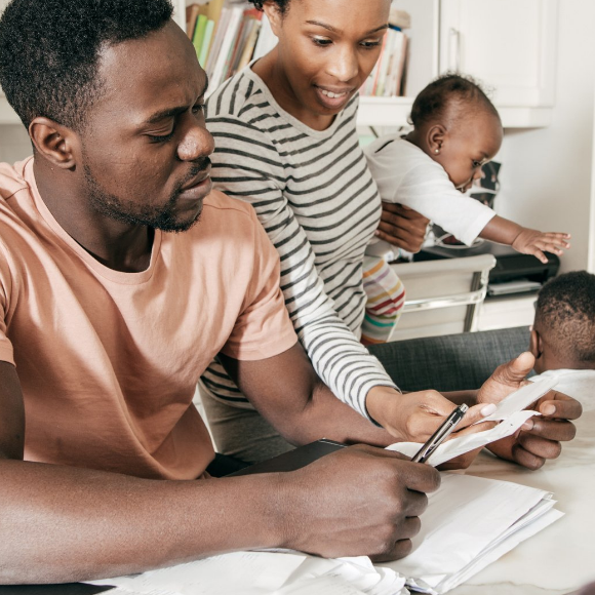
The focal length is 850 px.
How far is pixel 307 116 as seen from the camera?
4.46ft

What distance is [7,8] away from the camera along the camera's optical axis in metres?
1.04

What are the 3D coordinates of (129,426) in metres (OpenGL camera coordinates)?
(-0.21, -0.16, -1.09)

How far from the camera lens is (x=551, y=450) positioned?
1.09 metres

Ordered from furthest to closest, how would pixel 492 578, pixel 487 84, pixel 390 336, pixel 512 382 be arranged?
pixel 487 84
pixel 390 336
pixel 512 382
pixel 492 578

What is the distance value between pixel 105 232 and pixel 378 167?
1.04m

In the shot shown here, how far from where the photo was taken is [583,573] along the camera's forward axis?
843 millimetres

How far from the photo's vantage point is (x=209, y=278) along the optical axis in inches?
46.3

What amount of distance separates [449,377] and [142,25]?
40.0 inches

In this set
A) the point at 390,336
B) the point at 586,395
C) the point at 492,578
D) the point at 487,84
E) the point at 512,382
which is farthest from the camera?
the point at 487,84

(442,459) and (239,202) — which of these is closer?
(442,459)

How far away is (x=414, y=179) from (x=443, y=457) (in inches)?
43.5

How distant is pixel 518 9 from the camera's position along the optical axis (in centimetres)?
298

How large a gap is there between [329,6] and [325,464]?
67cm

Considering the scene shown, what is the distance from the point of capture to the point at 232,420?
1520mm

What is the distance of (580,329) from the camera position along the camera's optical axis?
1662 mm

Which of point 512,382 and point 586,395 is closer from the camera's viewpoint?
point 512,382

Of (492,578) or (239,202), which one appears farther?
(239,202)

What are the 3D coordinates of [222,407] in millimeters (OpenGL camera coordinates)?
(-132, -196, -1533)

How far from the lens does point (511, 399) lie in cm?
104

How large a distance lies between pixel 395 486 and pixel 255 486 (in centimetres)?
14

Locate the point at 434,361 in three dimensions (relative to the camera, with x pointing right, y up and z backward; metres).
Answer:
(0.28, -0.13, -1.72)

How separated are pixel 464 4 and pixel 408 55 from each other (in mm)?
261
